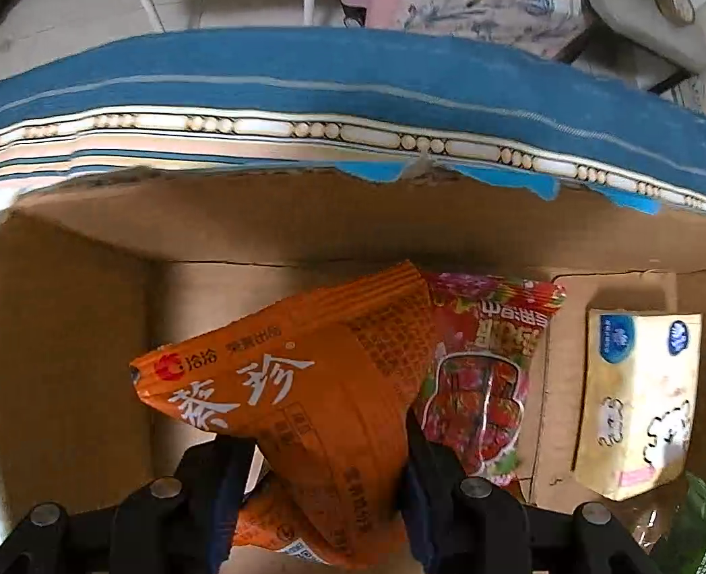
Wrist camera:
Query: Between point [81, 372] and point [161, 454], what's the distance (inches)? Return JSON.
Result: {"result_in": 3.0}
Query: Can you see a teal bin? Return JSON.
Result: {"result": false}
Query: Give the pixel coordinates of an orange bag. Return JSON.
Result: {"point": [306, 415]}
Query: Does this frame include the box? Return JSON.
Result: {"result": true}
